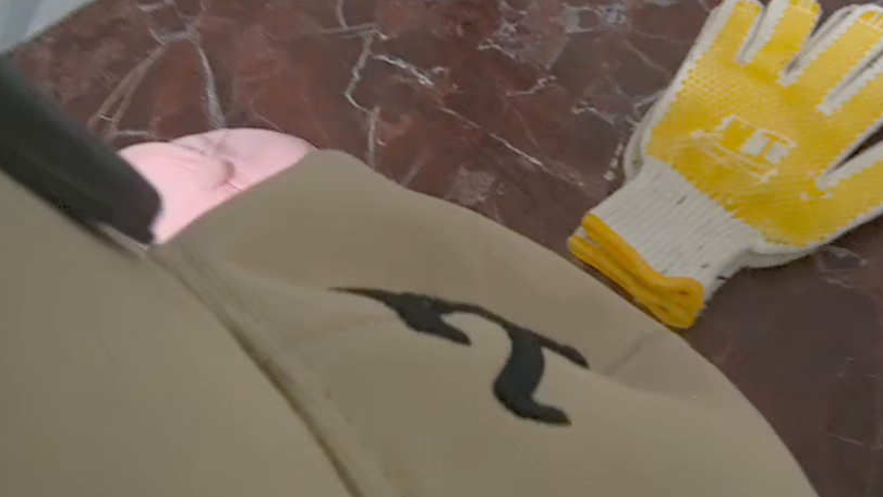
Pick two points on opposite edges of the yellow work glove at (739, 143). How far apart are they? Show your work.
Real size ≈ 12.8 cm
Endpoints: (663, 95), (861, 221)
Size in pixels = √((861 - 663)² + (221 - 95)²) = 235 px
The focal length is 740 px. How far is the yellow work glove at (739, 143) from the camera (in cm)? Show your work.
Distance from the camera = focal length · real size / size in pixels = 740 · 12.8 / 235 = 40.3 cm
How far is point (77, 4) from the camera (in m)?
0.669
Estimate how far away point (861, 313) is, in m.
0.362
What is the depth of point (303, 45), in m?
0.536
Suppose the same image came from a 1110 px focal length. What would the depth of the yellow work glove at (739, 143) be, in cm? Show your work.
Distance from the camera = focal length · real size / size in pixels = 1110 · 12.8 / 235 = 60.5 cm
